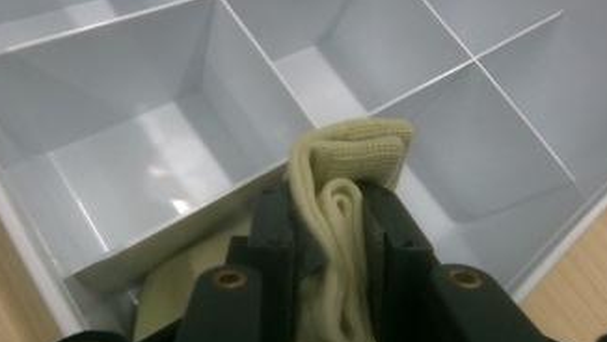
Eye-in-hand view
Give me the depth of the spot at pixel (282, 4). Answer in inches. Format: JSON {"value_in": 6.4}
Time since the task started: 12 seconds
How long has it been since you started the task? It has been 12 seconds since I started the task.
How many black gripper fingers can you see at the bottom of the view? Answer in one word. Two
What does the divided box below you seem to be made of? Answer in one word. Plastic
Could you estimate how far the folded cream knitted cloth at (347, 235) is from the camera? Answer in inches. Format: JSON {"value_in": 3.5}
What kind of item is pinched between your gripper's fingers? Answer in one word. Cloth
